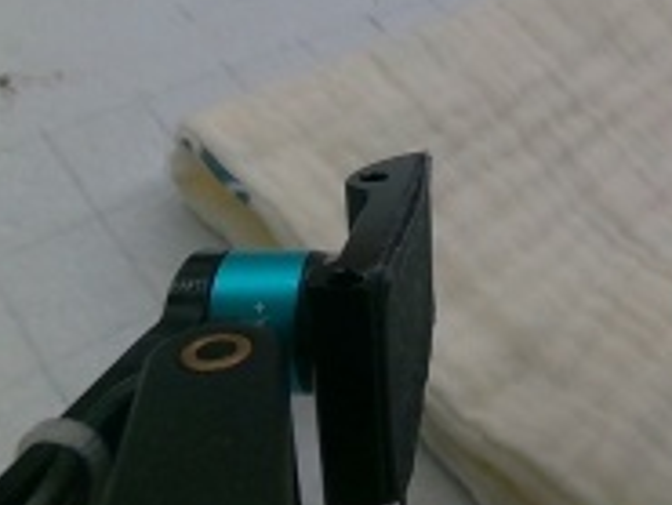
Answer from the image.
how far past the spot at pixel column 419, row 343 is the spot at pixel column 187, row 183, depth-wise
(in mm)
69 mm
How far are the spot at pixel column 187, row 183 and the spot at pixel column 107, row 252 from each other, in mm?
19 mm
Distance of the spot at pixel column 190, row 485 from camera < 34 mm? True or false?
false
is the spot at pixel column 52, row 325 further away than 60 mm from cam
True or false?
true
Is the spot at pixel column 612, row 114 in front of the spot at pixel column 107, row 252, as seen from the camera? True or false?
false
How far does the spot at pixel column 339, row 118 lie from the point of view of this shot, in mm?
171 mm
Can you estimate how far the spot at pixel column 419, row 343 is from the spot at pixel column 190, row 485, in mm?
37 mm
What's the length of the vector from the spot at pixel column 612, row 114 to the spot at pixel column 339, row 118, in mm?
67 mm
